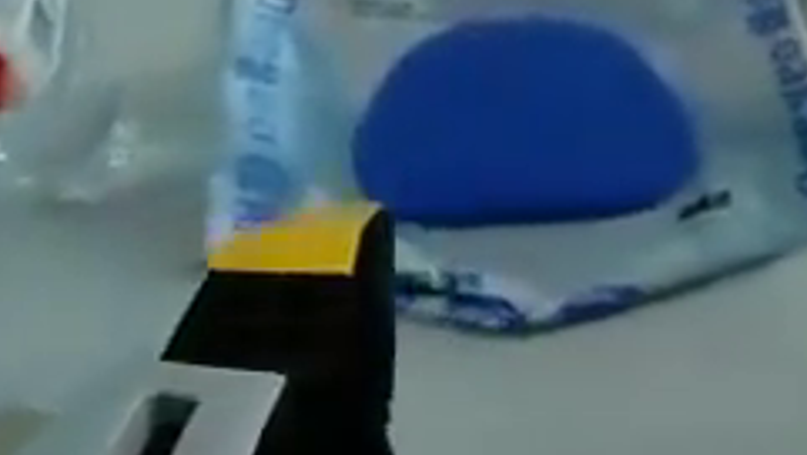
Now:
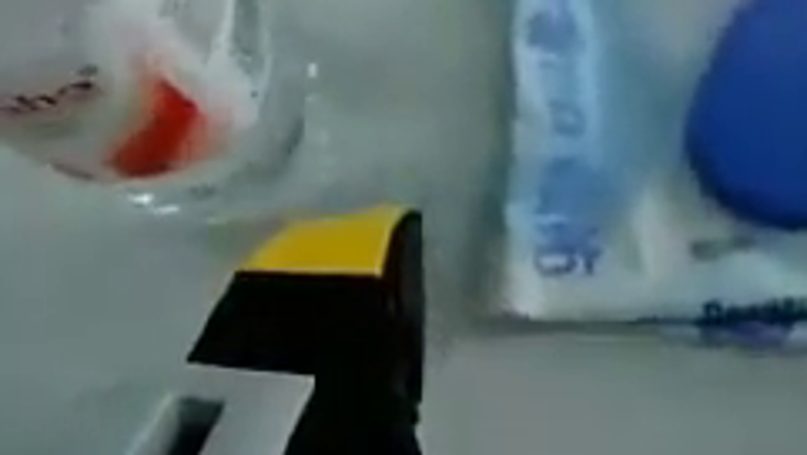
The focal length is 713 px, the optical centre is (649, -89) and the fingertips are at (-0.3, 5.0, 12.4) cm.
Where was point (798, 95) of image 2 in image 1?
[442, 125]
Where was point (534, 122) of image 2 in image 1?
[235, 127]
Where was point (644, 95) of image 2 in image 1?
[325, 126]
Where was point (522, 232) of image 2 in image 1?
[221, 198]
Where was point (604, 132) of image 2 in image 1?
[294, 150]
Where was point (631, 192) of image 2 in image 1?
[309, 190]
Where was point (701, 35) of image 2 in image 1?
[370, 80]
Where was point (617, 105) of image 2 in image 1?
[305, 133]
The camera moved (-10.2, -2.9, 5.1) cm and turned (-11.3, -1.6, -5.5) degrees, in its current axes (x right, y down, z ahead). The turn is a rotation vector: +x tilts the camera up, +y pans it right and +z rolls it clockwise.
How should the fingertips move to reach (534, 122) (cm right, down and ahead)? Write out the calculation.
Same point in image 1: (235, 127)
Lens distortion: too large to triangulate
Depth by eye ~ 14.9 cm
Right of the camera ~ -2.5 cm
Down from the camera ~ 4.6 cm
Offset = (right, down, depth) - fingertips = (-2.5, 4.6, 14.9) - (-0.3, 5.0, 12.4) = (-2.2, -0.4, 2.5) cm
Between the fingers? no
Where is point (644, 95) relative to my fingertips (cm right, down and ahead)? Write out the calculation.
Same point in image 1: (325, 126)
Lens distortion: too large to triangulate
Depth by eye ~ 16.9 cm
Right of the camera = (x - centre x) * depth / focal length = (644 - 649) * 16.9 / 713 = -0.1 cm
Down from the camera = (y - centre y) * depth / focal length = (95 - (-89)) * 16.9 / 713 = 4.4 cm
Offset = (right, down, depth) - fingertips = (-0.1, 4.4, 16.9) - (-0.3, 5.0, 12.4) = (0.2, -0.6, 4.5) cm
Between the fingers? no
